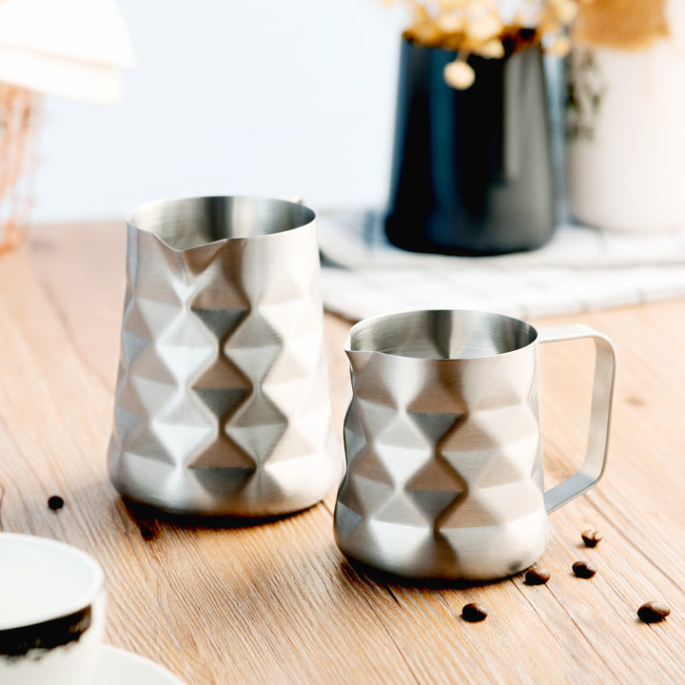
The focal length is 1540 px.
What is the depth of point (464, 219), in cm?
97.1
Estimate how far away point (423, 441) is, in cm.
55.7
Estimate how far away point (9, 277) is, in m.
0.979
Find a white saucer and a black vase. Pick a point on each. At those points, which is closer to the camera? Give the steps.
White saucer: at (130, 670), depth ≈ 49.6 cm
Black vase: at (471, 156), depth ≈ 95.3 cm
Depths: 49.6 < 95.3
Answer: white saucer
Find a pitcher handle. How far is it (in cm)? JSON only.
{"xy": [596, 413], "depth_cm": 60.9}
